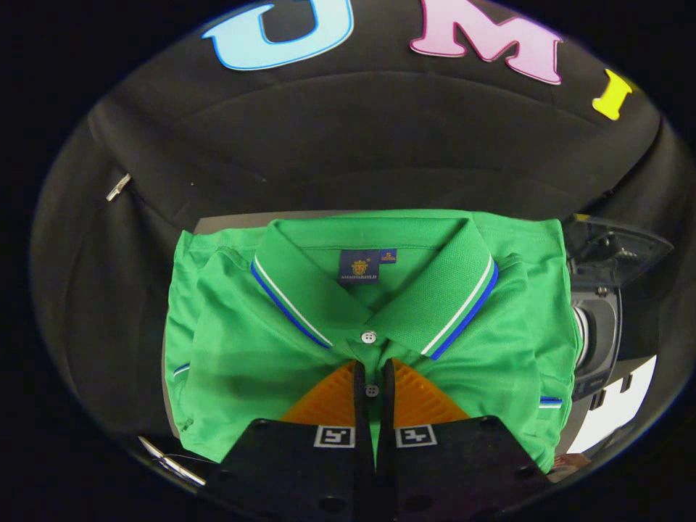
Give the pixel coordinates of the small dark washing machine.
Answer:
(599, 341)

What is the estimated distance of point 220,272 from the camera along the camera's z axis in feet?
0.610

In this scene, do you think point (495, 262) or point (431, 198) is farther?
point (431, 198)

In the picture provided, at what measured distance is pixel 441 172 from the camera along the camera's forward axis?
63.2 cm

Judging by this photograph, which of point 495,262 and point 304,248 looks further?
point 304,248

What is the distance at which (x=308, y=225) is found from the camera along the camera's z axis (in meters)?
0.197

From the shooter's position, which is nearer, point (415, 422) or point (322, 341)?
point (415, 422)

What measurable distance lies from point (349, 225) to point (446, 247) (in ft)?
0.267

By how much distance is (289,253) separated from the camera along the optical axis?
0.599 feet

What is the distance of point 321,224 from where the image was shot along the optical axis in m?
0.197

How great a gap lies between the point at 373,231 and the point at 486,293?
0.102 metres

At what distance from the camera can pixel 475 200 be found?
725mm

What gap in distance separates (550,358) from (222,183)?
90.1cm

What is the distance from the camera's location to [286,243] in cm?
18.6

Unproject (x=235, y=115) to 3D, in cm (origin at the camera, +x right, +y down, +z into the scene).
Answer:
(-29.4, -41.5, 43.2)

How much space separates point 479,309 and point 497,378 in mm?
57

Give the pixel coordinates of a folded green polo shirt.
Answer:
[248, 341]

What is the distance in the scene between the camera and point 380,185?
713 mm

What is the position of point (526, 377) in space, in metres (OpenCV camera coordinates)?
(0.119, 0.091, 0.108)
